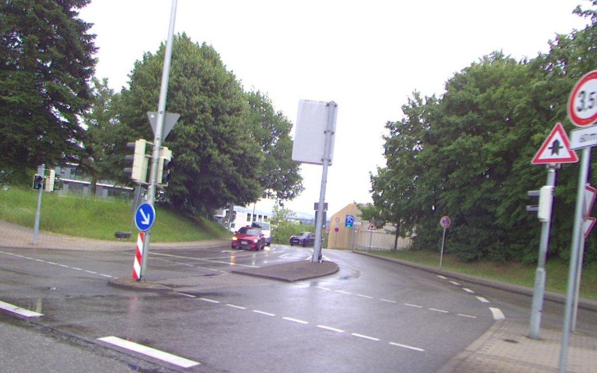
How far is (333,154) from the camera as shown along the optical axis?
83.7 feet

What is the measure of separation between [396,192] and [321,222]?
76.7 feet

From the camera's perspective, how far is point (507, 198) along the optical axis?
93.1 feet

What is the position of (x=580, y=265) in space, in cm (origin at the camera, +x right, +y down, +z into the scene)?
(1489, 402, 2642)

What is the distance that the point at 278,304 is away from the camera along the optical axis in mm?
10480

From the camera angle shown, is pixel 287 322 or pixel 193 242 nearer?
pixel 287 322

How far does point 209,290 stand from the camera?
1150cm

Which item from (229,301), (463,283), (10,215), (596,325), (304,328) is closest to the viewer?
(304,328)

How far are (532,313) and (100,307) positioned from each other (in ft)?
37.6

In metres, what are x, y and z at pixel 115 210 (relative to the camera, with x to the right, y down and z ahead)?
(-11.35, 1.40, 30.39)

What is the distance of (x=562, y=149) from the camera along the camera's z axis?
9.48 meters

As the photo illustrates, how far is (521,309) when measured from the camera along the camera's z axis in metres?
14.3

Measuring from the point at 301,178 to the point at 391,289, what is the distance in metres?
49.3

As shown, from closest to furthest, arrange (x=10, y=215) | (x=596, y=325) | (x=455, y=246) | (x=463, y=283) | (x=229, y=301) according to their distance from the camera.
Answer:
(x=229, y=301) < (x=596, y=325) < (x=463, y=283) < (x=10, y=215) < (x=455, y=246)

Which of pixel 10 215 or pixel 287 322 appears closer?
pixel 287 322

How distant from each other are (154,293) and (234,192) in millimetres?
29222

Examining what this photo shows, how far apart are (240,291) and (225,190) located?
26.8 meters

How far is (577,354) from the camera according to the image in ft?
27.1

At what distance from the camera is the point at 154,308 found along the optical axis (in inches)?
332

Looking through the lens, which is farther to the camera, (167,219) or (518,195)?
(167,219)

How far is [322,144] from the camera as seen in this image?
25.6 meters

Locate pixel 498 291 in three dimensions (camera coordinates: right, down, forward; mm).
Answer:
(8156, 4127, 20212)

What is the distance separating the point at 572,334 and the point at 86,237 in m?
21.7
